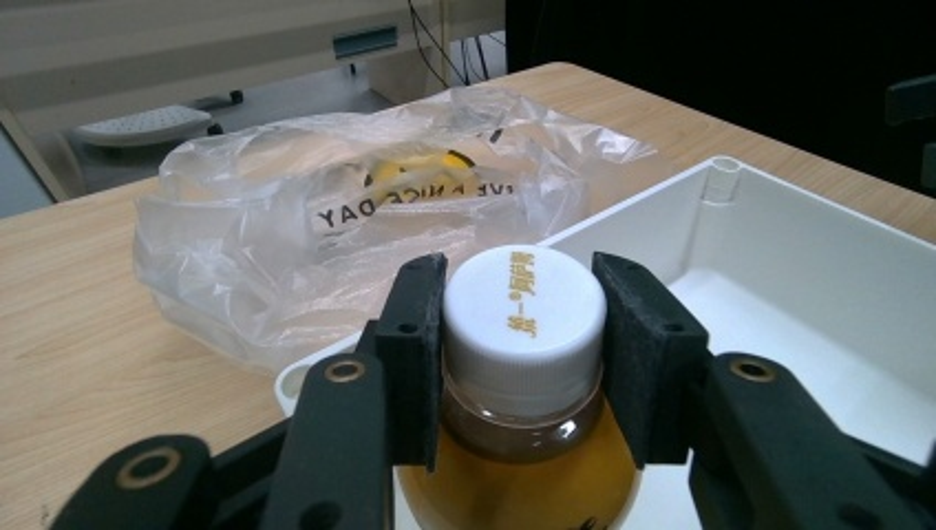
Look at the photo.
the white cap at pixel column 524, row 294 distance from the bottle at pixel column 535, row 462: 3.1 cm
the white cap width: 2.8 cm
